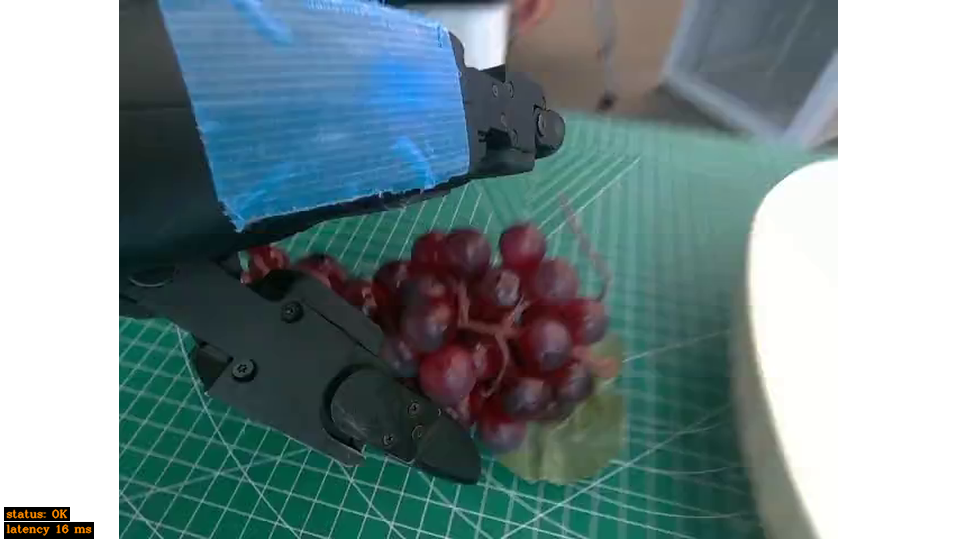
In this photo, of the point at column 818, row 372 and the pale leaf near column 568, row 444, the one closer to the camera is the pale leaf near column 568, row 444.
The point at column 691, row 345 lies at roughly 19 cm from the camera.
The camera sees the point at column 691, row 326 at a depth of 20 cm.
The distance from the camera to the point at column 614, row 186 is 26 cm.
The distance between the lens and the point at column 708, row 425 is 17 cm.
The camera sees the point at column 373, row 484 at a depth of 15 cm.
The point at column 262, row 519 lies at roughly 14 cm from the camera.
